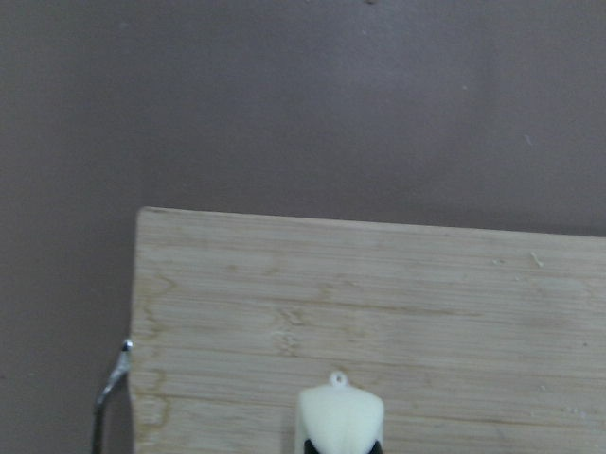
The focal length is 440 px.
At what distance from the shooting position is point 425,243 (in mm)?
203

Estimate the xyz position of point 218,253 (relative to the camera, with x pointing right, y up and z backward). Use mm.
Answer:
(-40, -13, -202)

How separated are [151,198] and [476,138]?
167 millimetres

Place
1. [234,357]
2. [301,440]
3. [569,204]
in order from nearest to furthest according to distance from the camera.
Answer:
[301,440] → [234,357] → [569,204]

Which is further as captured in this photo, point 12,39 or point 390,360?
point 12,39

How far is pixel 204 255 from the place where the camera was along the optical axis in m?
0.202

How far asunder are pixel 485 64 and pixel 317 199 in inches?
4.33

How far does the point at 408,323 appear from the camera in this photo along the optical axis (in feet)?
0.658

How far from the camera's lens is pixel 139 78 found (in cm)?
22.4

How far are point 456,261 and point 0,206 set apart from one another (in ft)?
0.747

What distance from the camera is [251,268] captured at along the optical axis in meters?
0.201

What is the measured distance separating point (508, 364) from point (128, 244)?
7.54 inches

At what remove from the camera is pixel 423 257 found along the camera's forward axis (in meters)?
0.202

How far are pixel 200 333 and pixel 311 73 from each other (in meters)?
0.139

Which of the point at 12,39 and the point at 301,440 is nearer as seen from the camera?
the point at 301,440

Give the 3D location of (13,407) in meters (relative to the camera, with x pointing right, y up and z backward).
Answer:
(-0.146, -0.091, -0.219)

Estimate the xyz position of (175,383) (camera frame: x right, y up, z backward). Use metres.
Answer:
(-0.058, -0.072, -0.198)

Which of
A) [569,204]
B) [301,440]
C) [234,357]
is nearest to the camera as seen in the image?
[301,440]

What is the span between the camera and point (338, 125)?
22.3 centimetres

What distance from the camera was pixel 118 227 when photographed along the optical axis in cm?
22.1

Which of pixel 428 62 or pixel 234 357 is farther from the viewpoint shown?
pixel 428 62

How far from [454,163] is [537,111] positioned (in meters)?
0.051

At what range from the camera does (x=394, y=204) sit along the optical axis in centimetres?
22.1
